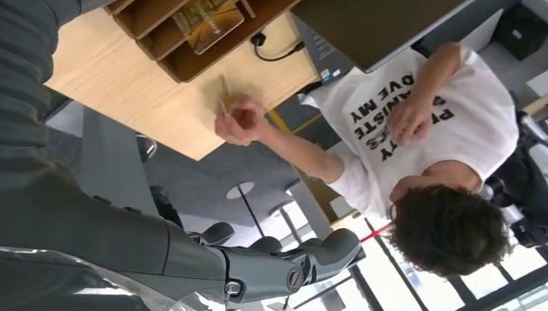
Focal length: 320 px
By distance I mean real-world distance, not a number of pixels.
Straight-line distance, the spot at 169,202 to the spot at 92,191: 1.336 m.
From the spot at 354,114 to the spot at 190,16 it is 0.637 m.
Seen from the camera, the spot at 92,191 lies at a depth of 1.168 m.
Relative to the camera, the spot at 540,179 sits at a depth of 1.566 m.
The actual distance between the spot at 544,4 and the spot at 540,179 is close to 1.520 m.
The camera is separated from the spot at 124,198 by 1.157 m.
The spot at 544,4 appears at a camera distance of 2.327 m.
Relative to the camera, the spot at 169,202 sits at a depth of 2.476 m.
